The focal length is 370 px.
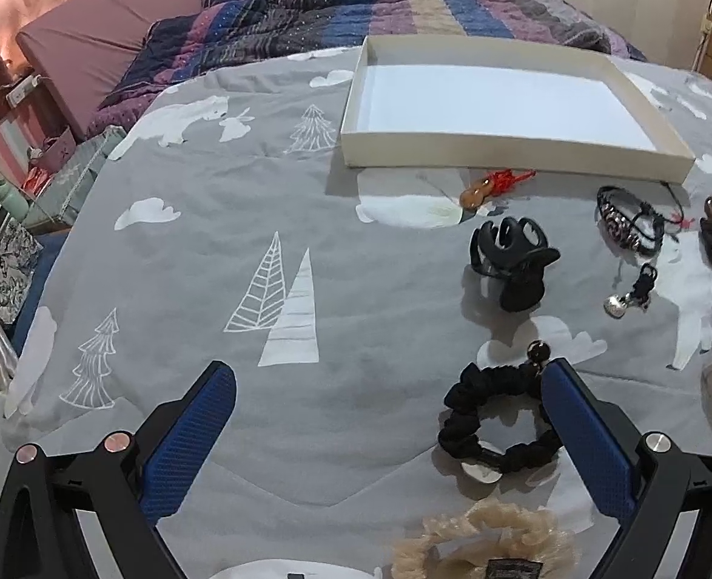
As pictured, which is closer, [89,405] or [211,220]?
[89,405]

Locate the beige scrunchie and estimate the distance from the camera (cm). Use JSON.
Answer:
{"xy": [484, 565], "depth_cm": 12.6}

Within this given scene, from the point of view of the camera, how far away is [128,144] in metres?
0.376

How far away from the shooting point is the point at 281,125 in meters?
0.345

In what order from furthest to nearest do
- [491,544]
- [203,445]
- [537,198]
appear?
[537,198]
[491,544]
[203,445]

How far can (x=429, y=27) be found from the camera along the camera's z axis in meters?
1.018

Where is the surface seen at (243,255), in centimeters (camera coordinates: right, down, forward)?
(-7.9, -2.3, 25.4)

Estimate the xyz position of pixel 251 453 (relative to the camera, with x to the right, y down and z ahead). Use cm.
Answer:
(-5.6, 8.6, 18.0)

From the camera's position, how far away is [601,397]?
16.9cm

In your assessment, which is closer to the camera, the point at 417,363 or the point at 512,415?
the point at 512,415

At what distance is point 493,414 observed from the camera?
177 mm

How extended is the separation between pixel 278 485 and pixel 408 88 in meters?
0.381

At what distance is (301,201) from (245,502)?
21.0 centimetres

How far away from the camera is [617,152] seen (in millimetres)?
237

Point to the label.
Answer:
(512, 577)

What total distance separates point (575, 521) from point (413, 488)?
0.282ft

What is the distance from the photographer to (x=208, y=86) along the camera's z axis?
43.6cm

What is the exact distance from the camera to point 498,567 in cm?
12.3

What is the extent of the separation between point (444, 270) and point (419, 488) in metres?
0.131
